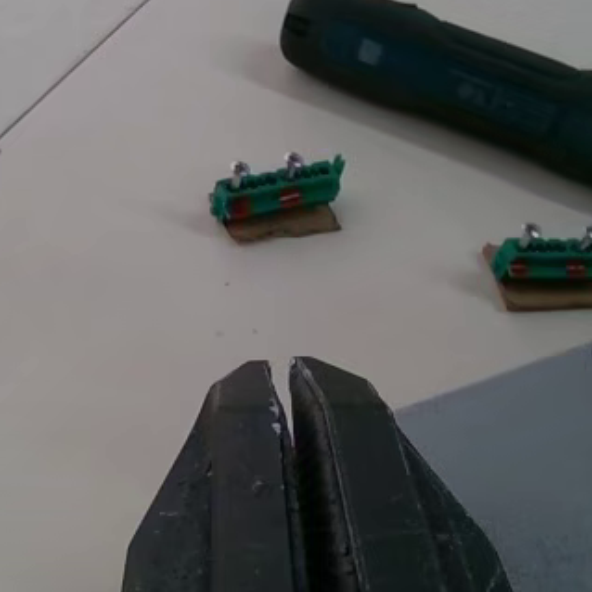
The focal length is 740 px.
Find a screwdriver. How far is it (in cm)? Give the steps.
Pixel: (489, 64)
Endpoints: (528, 158), (562, 64)
Size in pixels = sqrt((562 - 528)^2 + (158 - 64)^2) = 100 px
Physical size: about 3.5 cm
Depth = focal length * physical size / size in pixels = 740 * 3.5 / 100 = 25.9 cm
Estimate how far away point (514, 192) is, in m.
0.28
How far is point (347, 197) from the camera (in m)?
0.27
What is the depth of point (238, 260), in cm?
24.2
